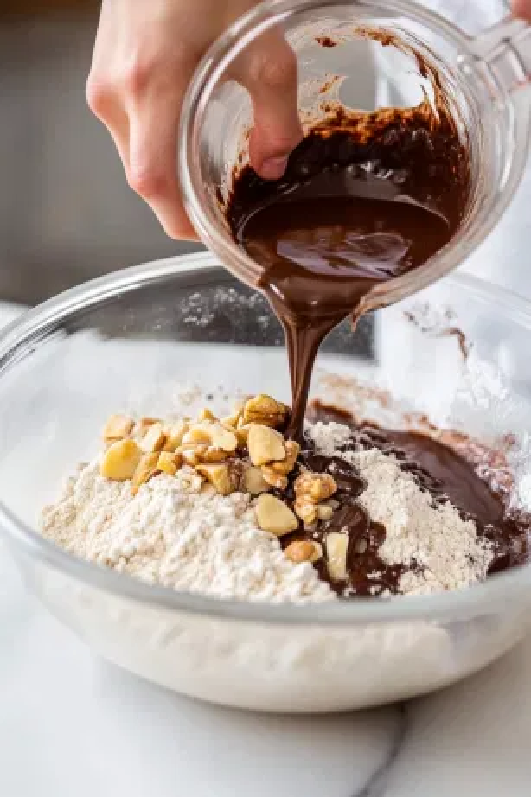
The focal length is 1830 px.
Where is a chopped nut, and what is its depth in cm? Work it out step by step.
Pixel: (211, 434)
Edges: (189, 431), (237, 441)
Size in pixels = sqrt((237 - 189)**2 + (441 - 431)**2) = 49 px
True size ~ 1.8 cm
Distance = focal length * true size / size in pixels = 1830 * 1.8 / 49 = 67.2 cm
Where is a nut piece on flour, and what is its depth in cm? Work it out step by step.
Pixel: (312, 495)
Edges: (301, 519), (322, 474)
Size in pixels = sqrt((322 - 301)**2 + (519 - 474)**2) = 50 px
True size ~ 1.7 cm
Distance = focal length * true size / size in pixels = 1830 * 1.7 / 50 = 62.2 cm
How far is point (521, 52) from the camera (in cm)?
59.2
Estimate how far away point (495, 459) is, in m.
0.706
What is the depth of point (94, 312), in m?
0.721
